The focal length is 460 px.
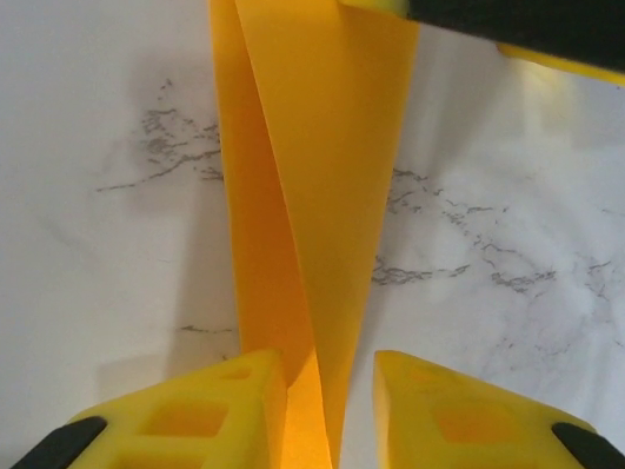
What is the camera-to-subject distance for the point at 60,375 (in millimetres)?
76

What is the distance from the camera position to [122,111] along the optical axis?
0.260 feet

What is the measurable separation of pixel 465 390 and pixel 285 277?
0.130ft

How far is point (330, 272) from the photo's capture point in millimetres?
96

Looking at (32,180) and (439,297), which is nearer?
(32,180)

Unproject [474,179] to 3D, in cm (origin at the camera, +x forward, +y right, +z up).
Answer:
(12.2, 4.4, 1.5)

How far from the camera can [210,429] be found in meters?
0.071

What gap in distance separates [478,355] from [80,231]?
102 millimetres

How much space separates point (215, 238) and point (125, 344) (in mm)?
24

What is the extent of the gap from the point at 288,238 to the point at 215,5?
0.151ft

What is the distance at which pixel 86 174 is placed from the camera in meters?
0.077

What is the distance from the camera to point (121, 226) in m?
0.080

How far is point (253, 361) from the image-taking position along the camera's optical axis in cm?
8.3

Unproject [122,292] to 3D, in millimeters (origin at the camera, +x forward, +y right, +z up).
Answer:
(80, -33, -10)

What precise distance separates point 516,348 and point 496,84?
0.076 metres

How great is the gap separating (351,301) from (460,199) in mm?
43

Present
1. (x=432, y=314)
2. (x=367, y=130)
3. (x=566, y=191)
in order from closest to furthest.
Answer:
(x=367, y=130) < (x=432, y=314) < (x=566, y=191)

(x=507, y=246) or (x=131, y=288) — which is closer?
(x=131, y=288)

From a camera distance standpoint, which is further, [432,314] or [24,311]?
[432,314]

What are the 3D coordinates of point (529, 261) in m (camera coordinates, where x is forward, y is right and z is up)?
(0.135, 0.064, -0.008)

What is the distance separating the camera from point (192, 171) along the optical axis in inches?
3.37

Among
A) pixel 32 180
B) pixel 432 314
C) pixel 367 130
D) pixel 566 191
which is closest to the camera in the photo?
pixel 32 180

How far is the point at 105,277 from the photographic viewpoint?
0.258ft
